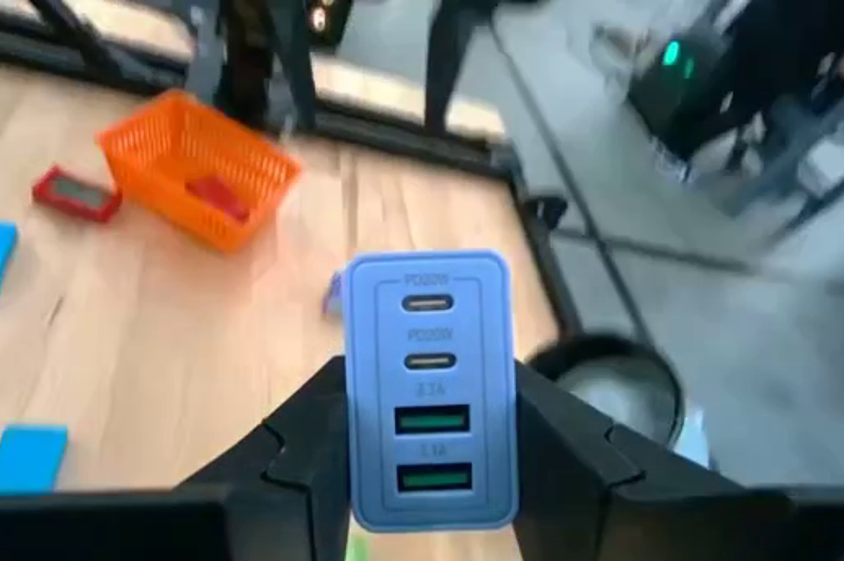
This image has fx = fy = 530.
How broad is the lavender block? A rough figure will do. Reply in plain English.
The lavender block has a width of 0.03 meters.
What is the true length of the lavender block, not its size in pixels? A rough figure will do. Reply in plain English.
In the real world, the longest dimension of the lavender block is about 0.05 meters.
camera to the lavender block distance pls
A rough figure will do. Reply in plain English.
The estimated depth of the lavender block from the camera is 0.09 meters.
